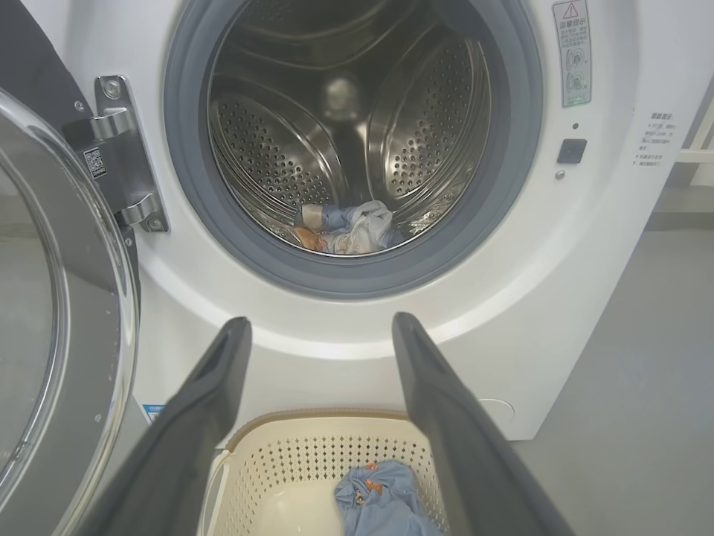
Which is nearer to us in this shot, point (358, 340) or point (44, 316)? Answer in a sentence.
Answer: Comparing point (358, 340) with point (44, 316), the nearer to the camera is point (44, 316).
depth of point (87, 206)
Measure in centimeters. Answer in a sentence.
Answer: The distance from the camera to point (87, 206) is 17.7cm.
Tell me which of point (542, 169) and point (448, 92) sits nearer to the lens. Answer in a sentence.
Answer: Comparing point (542, 169) with point (448, 92), the nearer to the camera is point (542, 169).
